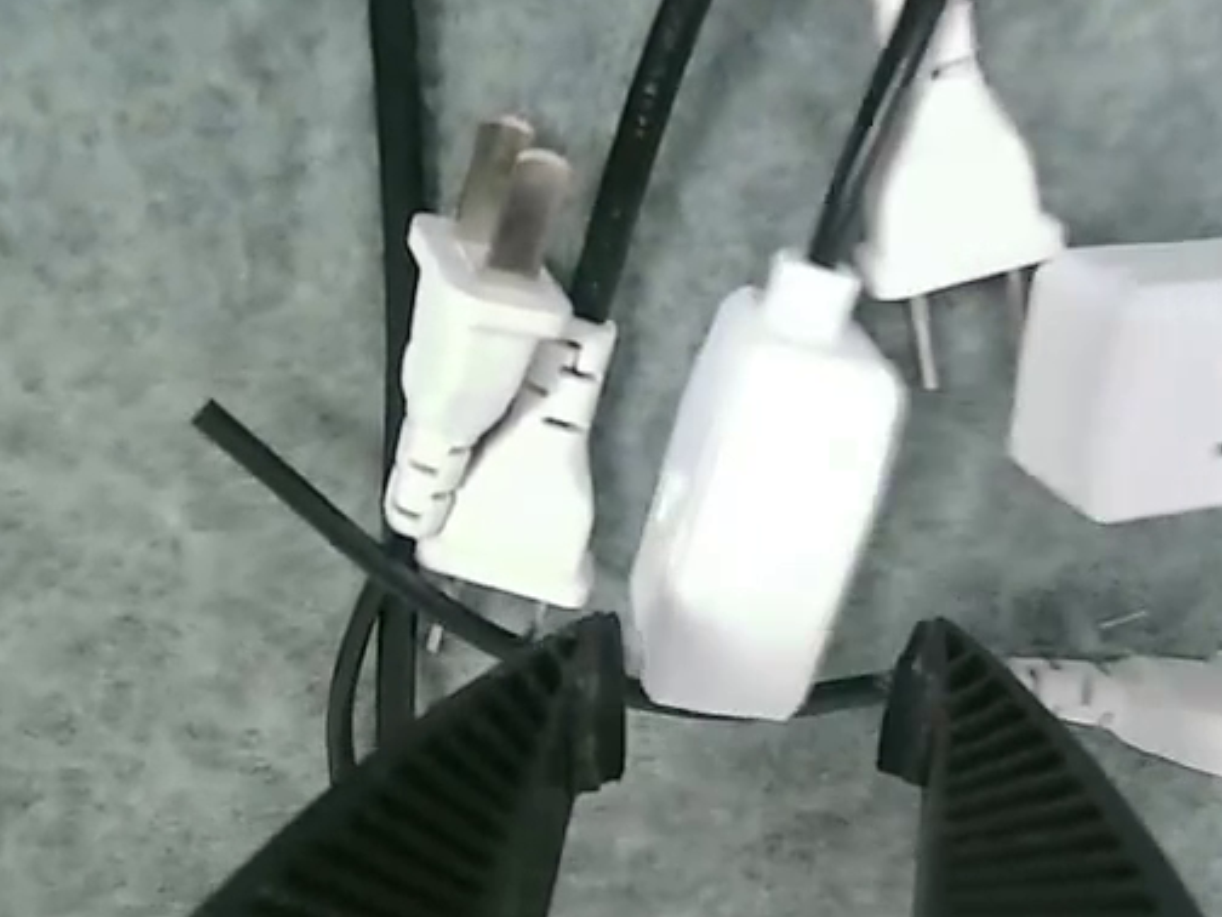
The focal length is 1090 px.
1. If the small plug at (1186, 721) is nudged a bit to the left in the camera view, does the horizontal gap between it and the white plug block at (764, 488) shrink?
yes
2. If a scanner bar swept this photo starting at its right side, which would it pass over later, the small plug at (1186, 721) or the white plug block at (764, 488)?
the white plug block
